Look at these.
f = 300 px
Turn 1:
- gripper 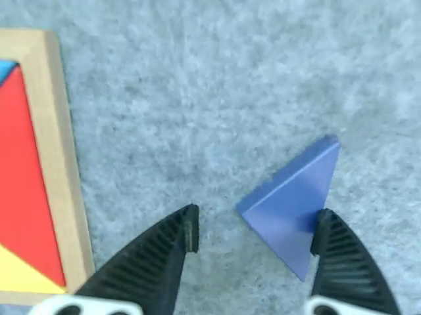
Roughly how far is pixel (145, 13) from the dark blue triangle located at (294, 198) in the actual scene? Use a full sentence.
The estimated distance from the dark blue triangle located at (294, 198) to pixel (145, 13) is 85 mm.
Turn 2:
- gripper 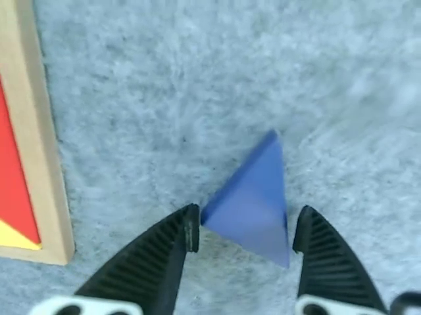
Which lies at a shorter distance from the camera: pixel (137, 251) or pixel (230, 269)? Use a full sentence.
Looking at pixel (137, 251) and pixel (230, 269), the camera sits closer to pixel (137, 251).
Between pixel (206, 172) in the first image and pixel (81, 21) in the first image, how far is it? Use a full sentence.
The distance of pixel (81, 21) in the first image from pixel (206, 172) in the first image is about 70 mm.
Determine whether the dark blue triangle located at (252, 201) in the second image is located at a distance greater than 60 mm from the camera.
yes
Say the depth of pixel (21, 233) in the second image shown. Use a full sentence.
Along the camera's viewing axis, pixel (21, 233) in the second image shown is 128 mm out.
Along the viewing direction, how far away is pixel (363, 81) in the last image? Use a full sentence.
Along the camera's viewing axis, pixel (363, 81) in the last image is 97 mm out.
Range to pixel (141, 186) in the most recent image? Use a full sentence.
The estimated depth of pixel (141, 186) in the most recent image from the camera is 124 mm.
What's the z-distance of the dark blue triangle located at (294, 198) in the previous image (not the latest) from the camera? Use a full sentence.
In camera coordinates, the dark blue triangle located at (294, 198) in the previous image (not the latest) has a depth of 117 mm.
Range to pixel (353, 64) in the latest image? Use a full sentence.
In camera coordinates, pixel (353, 64) in the latest image has a depth of 95 mm.
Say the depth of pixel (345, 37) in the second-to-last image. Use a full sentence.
By my estimate, pixel (345, 37) in the second-to-last image is 100 mm from the camera.
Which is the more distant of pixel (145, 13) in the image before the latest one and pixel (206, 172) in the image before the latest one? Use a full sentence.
Between pixel (206, 172) in the image before the latest one and pixel (145, 13) in the image before the latest one, the one that lies farther from the camera is pixel (206, 172) in the image before the latest one.
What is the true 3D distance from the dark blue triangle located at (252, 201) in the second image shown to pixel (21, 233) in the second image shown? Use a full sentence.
The 3D distance between the dark blue triangle located at (252, 201) in the second image shown and pixel (21, 233) in the second image shown comes to 100 mm.
